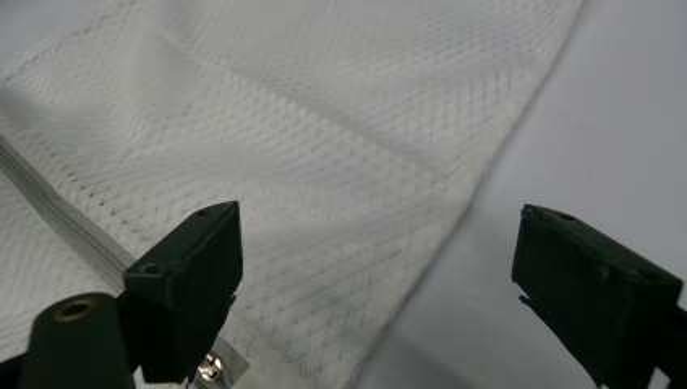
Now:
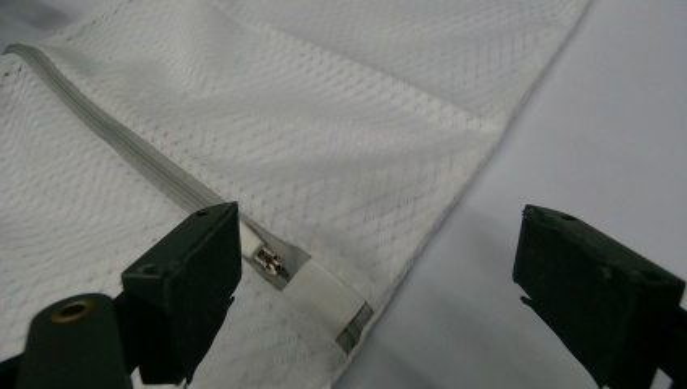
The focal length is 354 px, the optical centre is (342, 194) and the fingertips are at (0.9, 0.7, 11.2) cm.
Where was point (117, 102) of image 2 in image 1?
[52, 162]
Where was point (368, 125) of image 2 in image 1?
[323, 189]
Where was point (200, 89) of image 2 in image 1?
[144, 144]
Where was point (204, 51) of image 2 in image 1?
[152, 95]
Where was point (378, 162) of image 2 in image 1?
[332, 237]
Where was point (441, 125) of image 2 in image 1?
[403, 189]
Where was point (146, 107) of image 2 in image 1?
[84, 168]
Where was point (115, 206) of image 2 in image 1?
[44, 290]
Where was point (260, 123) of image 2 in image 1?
[206, 189]
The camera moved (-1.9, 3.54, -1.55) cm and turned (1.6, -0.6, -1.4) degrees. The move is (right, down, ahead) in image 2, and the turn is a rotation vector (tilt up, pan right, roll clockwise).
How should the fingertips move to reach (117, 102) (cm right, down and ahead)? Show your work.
Match in image 1: (52, 162)
Lens distortion: small
Corrected for the turn = (52, 162) rotated by (-1.6, 0.6, 1.4) degrees = (60, 165)
Disparity in y = 165 - 102 = 63 px
Pixels from centre = 165 - 194 = -29 px
Depth = (focal length · move down - pixels from centre · move ahead) / disparity = (354 · 3.54 - (-29) · (-1.55)) / 63 = (1253.16 - 44.95) / 63 = 1208.21 / 63 = 19.2 cm
Right of the camera = (x - centre x) · depth / focal length = (117 - 342) · 19.2 / 354 = -12.2 cm
Down from the camera = (y - centre y) · depth / focal length = (102 - 194) · 19.2 / 354 = -5.0 cm
Offset = (right, down, depth) - fingertips = (-12.2, -5.0, 19.2) - (0.9, 0.7, 11.2) = (-13.1, -5.7, 8.0) cm
Between the fingers? no
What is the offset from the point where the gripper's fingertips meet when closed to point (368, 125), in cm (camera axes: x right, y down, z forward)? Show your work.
Match in image 1: (323, 189)
Lens distortion: small
Corrected for the turn = (323, 189) rotated by (-1.6, 0.6, 1.4) degrees = (327, 198)
Disparity in y = 198 - 125 = 73 px
Pixels from centre = 198 - 194 = 4 px
Depth = (focal length · move down - pixels from centre · move ahead) / disparity = (354 · 3.54 - 4 · (-1.55)) / 73 = (1253.16 - (-6.2)) / 73 = 1259.36 / 73 = 17.3 cm
Right of the camera = (x - centre x) · depth / focal length = (368 - 342) · 17.3 / 354 = 1.3 cm
Down from the camera = (y - centre y) · depth / focal length = (125 - 194) · 17.3 / 354 = -3.4 cm
Offset = (right, down, depth) - fingertips = (1.3, -3.4, 17.3) - (0.9, 0.7, 11.2) = (0.4, -4.1, 6.1) cm
Between the fingers? no
